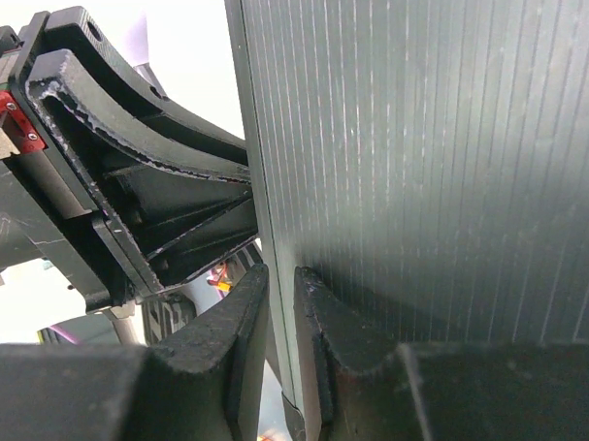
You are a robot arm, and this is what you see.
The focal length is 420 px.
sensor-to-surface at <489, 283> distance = 2.7 in
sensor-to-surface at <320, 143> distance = 3.9 in
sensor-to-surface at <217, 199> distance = 6.7 in
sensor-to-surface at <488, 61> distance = 2.2 in
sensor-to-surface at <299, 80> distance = 3.7 in
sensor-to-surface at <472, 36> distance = 2.3 in
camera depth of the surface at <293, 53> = 3.7 in
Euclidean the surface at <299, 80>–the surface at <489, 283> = 2.3 in
